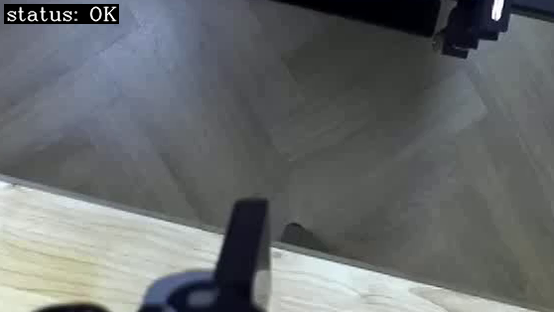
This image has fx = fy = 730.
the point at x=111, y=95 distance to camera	4.4 feet.
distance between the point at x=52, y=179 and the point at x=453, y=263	2.4 feet.
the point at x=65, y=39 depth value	4.4 feet.
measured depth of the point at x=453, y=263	4.3 feet.
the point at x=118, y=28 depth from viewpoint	4.3 feet.
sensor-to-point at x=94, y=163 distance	4.4 feet.
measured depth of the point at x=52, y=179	4.4 feet.
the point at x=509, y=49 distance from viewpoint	4.1 feet.
